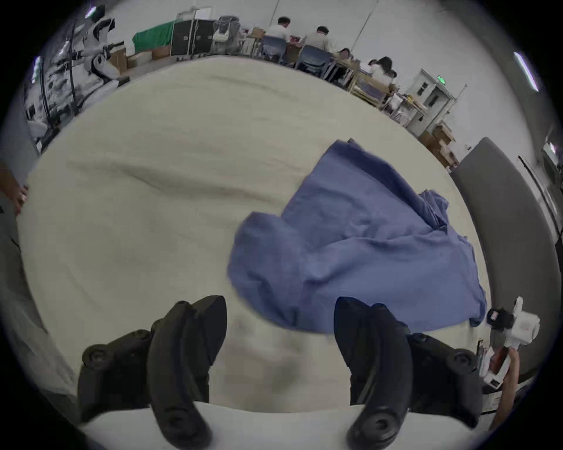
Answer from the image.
Please tell me the depth of the spot at (382,101) as seen from the camera. Use inches.
Answer:
72.1 in
Please tell me the depth of the spot at (184,130) as seen from the camera. Use inches.
Answer:
8.8 in
Please tell me the depth of the spot at (220,265) as seen from the camera. Use inches.
Answer:
6.0 in
Please tell me the depth of the spot at (266,177) as seen from the camera. Use inches.
Answer:
8.5 in
